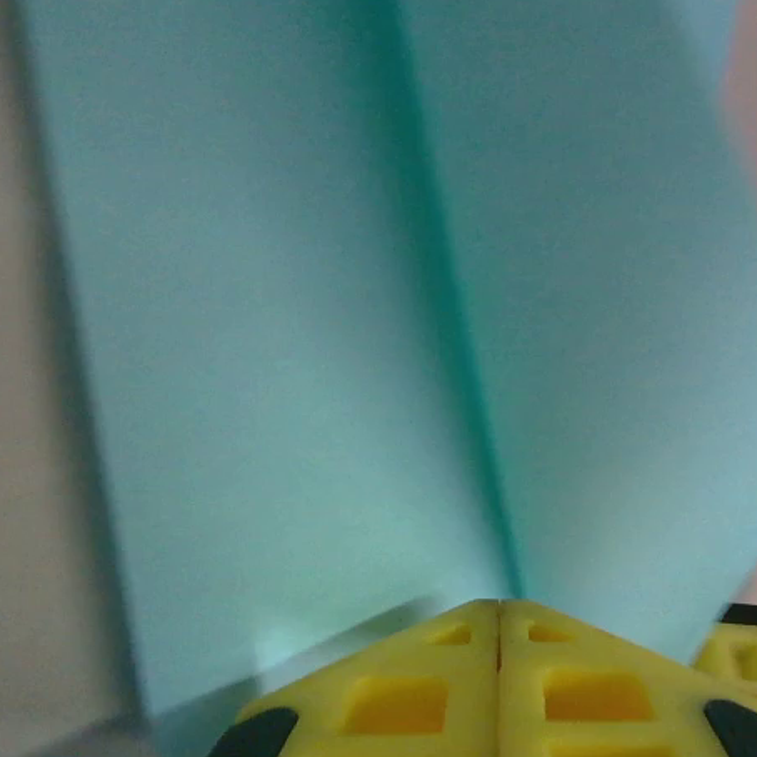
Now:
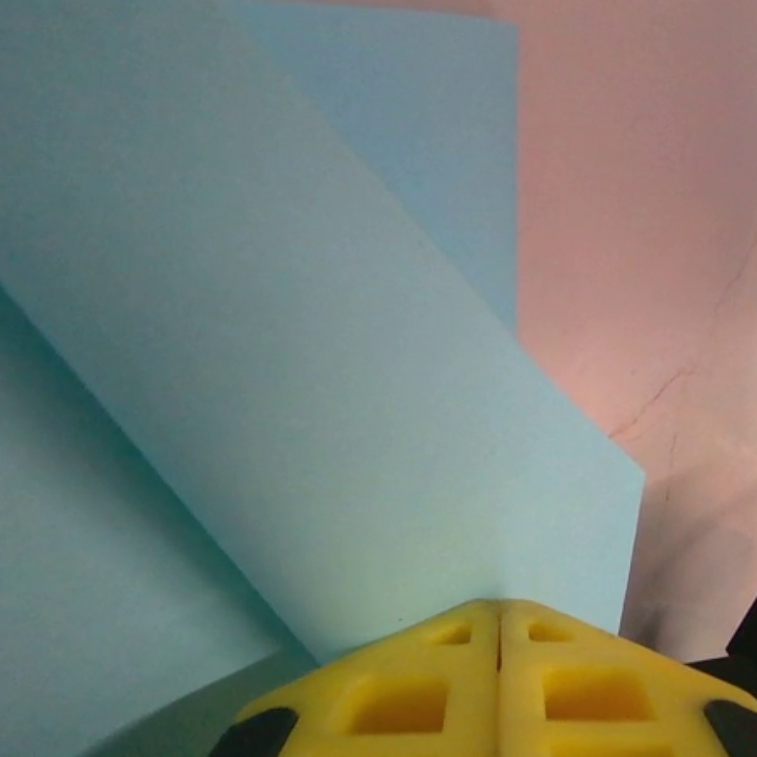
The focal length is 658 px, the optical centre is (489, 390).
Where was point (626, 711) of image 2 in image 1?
on the gripper
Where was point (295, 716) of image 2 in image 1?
on the gripper
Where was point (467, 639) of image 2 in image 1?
on the gripper
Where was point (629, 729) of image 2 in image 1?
on the gripper
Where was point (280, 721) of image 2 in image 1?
on the gripper
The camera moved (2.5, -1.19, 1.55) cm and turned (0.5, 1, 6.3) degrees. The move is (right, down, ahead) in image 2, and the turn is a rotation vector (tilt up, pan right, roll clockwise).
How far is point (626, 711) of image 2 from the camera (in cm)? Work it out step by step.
Same point in image 1: it moves with the camera, so can't triangulate
Estimated depth ≈ 7.2 cm
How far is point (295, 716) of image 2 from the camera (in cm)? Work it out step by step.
Same point in image 1: it moves with the camera, so can't triangulate
Estimated depth ≈ 6.3 cm
